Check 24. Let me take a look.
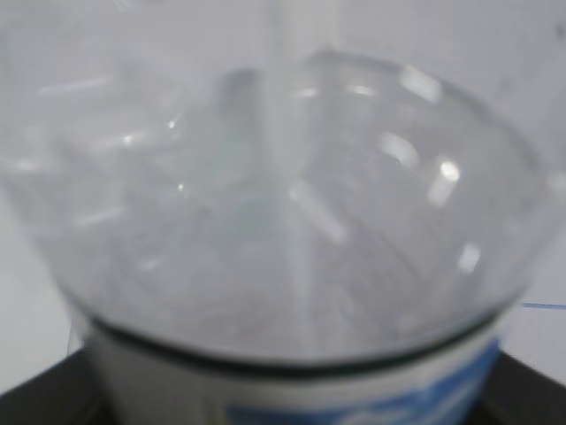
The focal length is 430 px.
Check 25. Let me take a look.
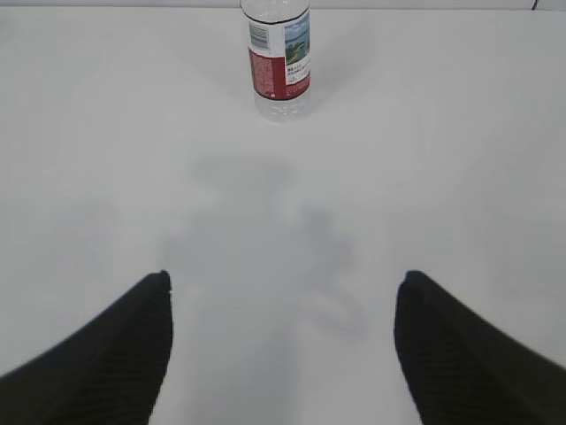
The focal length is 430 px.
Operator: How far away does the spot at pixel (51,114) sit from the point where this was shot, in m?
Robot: 0.500m
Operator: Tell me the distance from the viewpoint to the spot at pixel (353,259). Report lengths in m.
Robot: 0.380m
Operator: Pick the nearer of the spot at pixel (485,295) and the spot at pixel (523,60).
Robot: the spot at pixel (485,295)
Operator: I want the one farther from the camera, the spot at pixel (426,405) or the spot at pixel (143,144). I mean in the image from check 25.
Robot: the spot at pixel (143,144)
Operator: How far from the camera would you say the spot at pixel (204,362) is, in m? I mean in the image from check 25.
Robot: 0.336m
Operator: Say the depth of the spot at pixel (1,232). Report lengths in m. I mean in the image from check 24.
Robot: 0.404m
